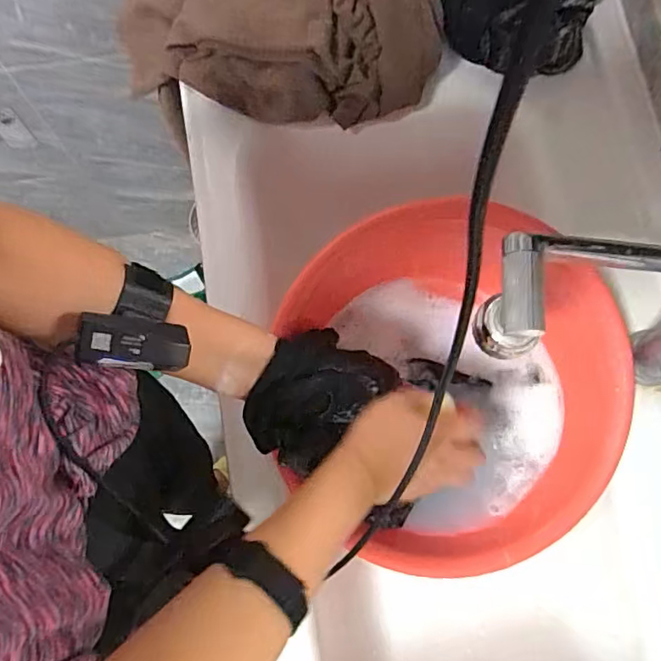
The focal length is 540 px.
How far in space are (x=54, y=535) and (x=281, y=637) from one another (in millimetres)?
155

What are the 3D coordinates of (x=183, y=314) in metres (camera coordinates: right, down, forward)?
(-0.111, -0.010, 0.410)

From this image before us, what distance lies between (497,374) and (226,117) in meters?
0.431

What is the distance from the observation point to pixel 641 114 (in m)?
0.627

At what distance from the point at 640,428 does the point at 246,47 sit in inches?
22.23

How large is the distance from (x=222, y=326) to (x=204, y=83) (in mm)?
330

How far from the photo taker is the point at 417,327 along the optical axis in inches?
24.95

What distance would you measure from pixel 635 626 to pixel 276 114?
635mm

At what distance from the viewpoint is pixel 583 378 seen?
573 mm

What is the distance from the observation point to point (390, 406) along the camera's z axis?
43.9 centimetres

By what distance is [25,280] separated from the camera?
0.366 m

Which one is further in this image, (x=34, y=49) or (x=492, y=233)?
(x=34, y=49)

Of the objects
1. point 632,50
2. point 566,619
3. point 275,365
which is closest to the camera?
point 275,365

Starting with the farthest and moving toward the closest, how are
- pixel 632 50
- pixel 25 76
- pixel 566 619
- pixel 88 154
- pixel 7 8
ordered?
pixel 88 154 > pixel 25 76 > pixel 7 8 > pixel 632 50 > pixel 566 619

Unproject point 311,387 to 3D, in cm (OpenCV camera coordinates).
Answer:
(-1.5, 4.7, 42.3)

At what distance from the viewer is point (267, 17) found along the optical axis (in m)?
0.558

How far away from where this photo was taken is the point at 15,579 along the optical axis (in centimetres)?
25.9

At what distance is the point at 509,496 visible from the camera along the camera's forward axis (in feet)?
1.906

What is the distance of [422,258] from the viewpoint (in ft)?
1.987

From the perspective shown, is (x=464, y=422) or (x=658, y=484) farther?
(x=658, y=484)

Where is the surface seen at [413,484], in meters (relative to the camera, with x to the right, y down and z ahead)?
(0.069, 0.129, 0.441)

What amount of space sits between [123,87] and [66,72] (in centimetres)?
9.5

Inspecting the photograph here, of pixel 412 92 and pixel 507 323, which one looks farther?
pixel 412 92
